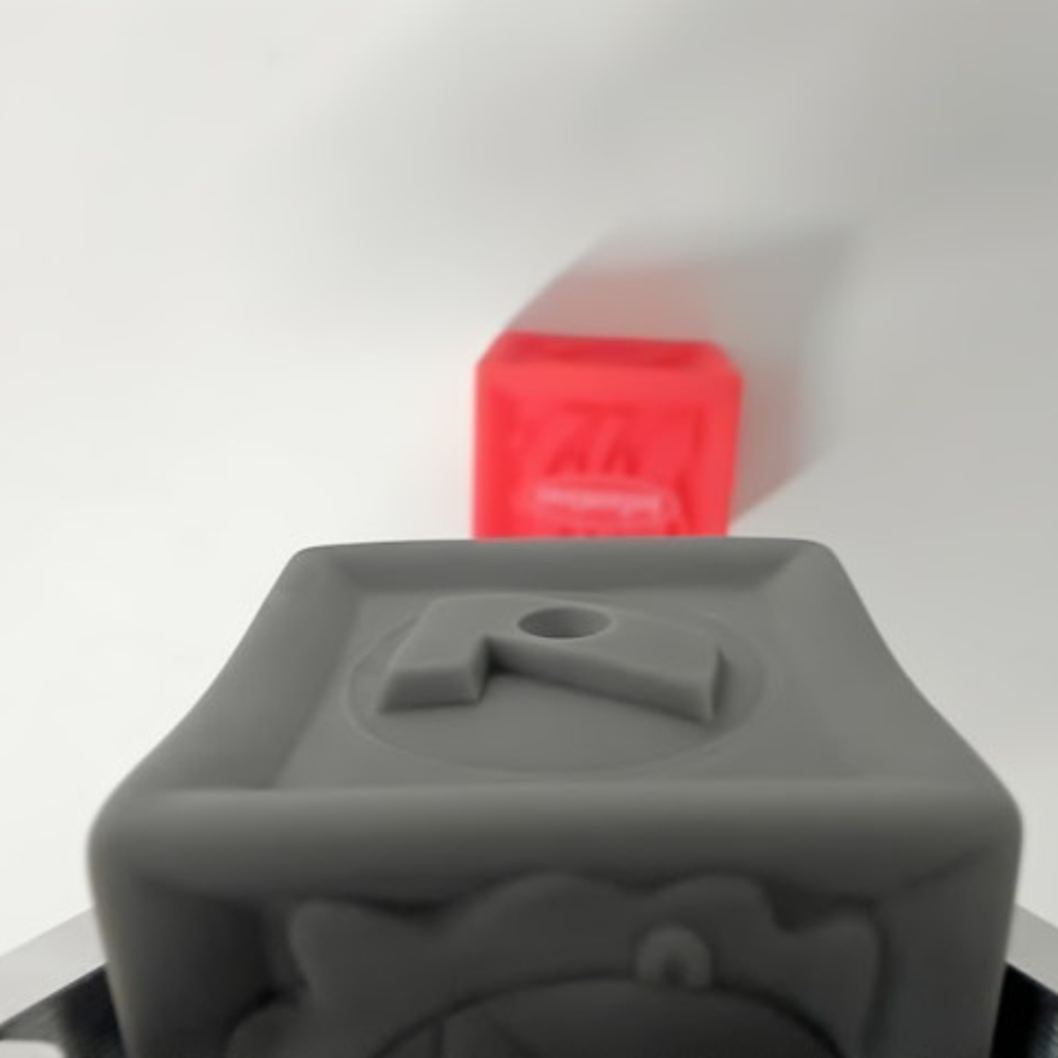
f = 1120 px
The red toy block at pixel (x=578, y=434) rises 51 mm from the tabletop.
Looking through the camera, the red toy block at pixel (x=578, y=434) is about 230 mm away.
